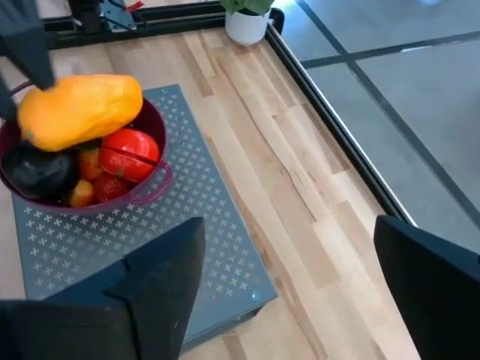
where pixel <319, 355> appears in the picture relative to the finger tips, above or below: below
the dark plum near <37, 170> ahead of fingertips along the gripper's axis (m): 0.17
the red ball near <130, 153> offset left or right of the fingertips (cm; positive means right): -14
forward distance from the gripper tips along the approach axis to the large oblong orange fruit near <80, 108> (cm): 18
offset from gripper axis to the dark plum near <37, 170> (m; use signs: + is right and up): -0.21, -0.04
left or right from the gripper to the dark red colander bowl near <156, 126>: left
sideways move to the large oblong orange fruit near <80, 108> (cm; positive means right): -17
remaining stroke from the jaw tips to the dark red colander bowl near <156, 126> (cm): 25
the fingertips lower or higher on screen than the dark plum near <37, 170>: lower
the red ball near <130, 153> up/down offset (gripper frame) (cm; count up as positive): -3
